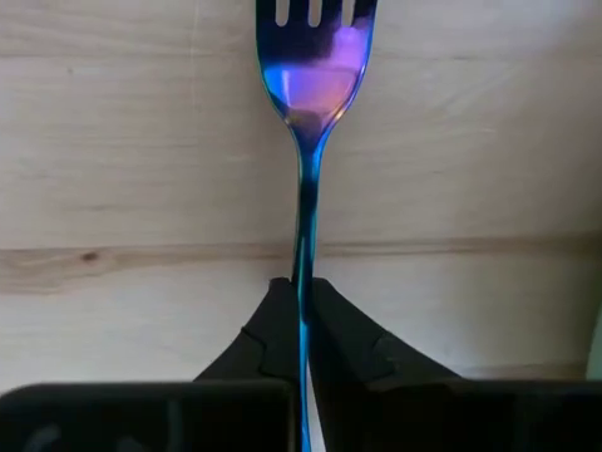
> Depth to the point at (309, 279), please. Reply in plain English.
About 0.105m.
> From this vantage point, how far off is the blue-handled iridescent fork at pixel (310, 75)? Reply in plain English.
0.088m or so.
> From this vantage point, how far off is the point at (310, 353)? Reply in plain English.
0.091m or so.
> Order the point at (156, 48) and the point at (324, 193) by distance to the camera: which is closest? Reply in plain English.
That's the point at (156, 48).
> Depth of the point at (255, 195) from the viewer? Reply in plain English.
0.104m, roughly.
> camera to the point at (430, 339) distance pls
Reply in plain English.
Around 0.132m.
> depth of the point at (44, 109)
Reply in plain English.
I'd estimate 0.087m.
